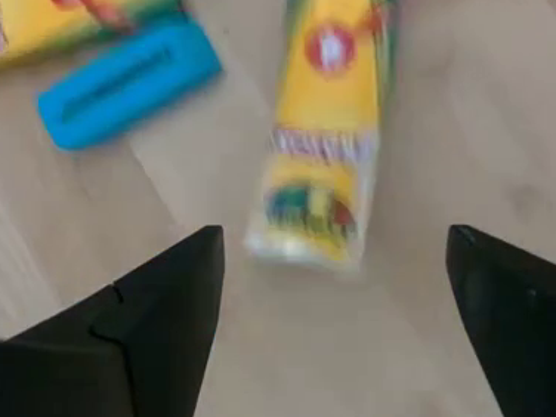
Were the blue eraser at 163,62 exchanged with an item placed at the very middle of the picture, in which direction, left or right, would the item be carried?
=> left
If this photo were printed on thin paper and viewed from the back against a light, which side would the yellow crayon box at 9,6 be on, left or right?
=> right
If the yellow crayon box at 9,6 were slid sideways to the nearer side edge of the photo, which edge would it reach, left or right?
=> left
